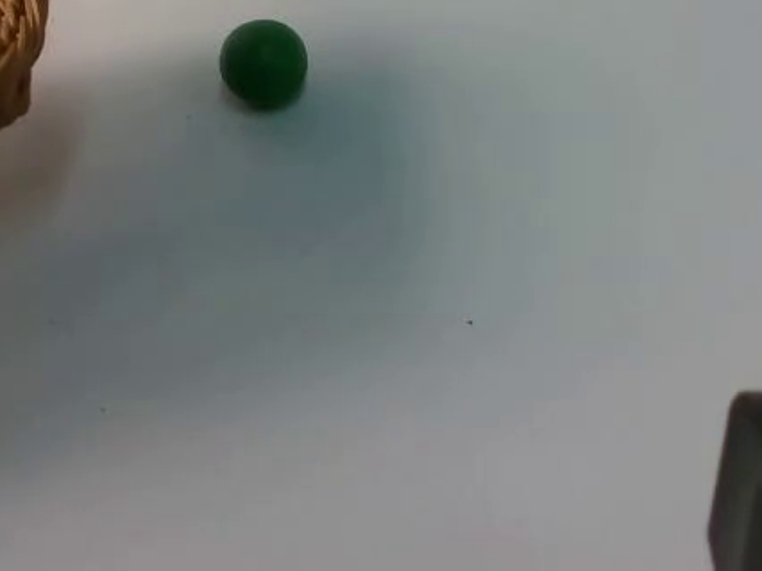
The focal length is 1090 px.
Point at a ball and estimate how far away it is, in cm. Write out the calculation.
Location: (263, 63)
Endpoints: (263, 20), (263, 111)
Apparent size = 111 - 20 = 91 px
Real size ≈ 4.6 cm
Distance = focal length * real size / apparent size = 1090 * 4.6 / 91 = 55.1 cm
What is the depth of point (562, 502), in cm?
40.7
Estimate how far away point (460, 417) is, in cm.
43.3
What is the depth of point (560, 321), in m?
0.460
